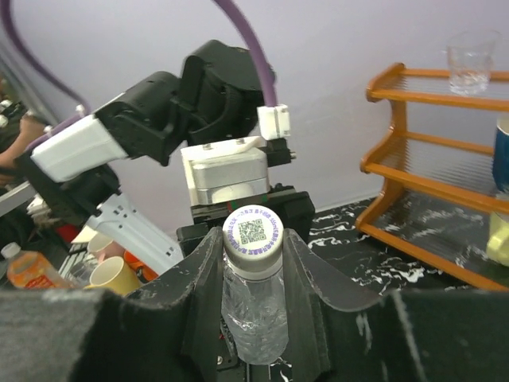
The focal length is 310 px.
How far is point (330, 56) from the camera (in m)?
0.63
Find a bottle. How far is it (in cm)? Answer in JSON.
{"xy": [253, 306], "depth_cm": 16.5}
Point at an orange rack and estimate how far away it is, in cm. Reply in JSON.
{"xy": [409, 158], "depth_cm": 64.3}
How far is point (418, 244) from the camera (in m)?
0.62
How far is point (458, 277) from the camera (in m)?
0.53
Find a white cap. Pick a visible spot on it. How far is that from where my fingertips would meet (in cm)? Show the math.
Where the fingertips would meet: at (253, 235), depth ~ 14.9 cm
White cap: at (253, 227), depth ~ 14.0 cm
Forward = object depth - fingertip depth = 14.0 - 14.9 = -0.9 cm
Right of the fingertips ~ 0.0 cm
Down from the fingertips ~ -0.5 cm
Total distance = sqrt(forward**2 + right**2 + down**2) = sqrt((-0.9)**2 + 0.0**2 + (-0.5)**2) = 1.0 cm
